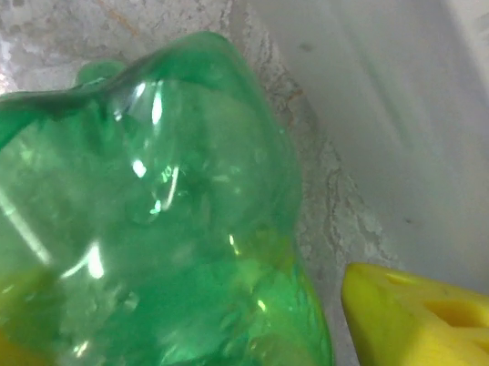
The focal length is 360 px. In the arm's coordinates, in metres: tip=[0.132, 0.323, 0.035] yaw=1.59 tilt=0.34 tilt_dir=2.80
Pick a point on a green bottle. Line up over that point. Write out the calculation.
Green bottle: pixel (117, 210)
Where the gripper would land: (195, 255)
Error right in the picture ~ -0.017 m
Error up in the picture ~ 0.028 m
Picture right, in the arm's axes = (cos(yaw), sin(yaw)) = (cos(1.59), sin(1.59)) = (-0.019, 1.000)
Picture up, in the arm's axes = (-sin(yaw), cos(yaw)) = (-1.000, -0.019)
Move = error right * picture right + error up * picture up = -0.017 * (-0.019, 1.000) + 0.028 * (-1.000, -0.019) = (-0.028, -0.018) m
New position = tip + move = (0.132, 0.323) + (-0.028, -0.018) = (0.104, 0.305) m
Distance to move = sqrt((-0.028)**2 + (-0.018)**2) = 0.033 m
Already lined up (within 0.02 m)? 0.033 >= 0.02, so no
